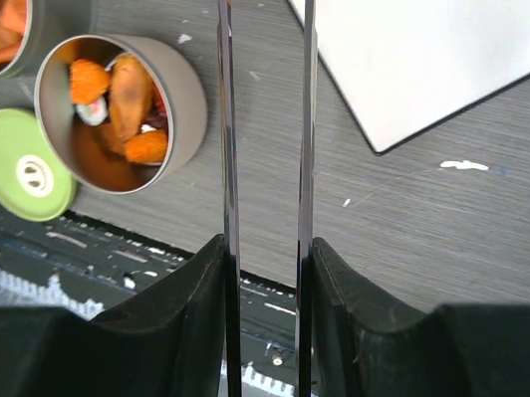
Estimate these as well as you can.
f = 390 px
<question>What does the food near (88, 77) measure across, in centimetres?</question>
<answer>2.9 cm</answer>
<question>How do the food near (88, 77) and the lid near (26, 178) compare, which is closer to the camera?</question>
<answer>The food</answer>
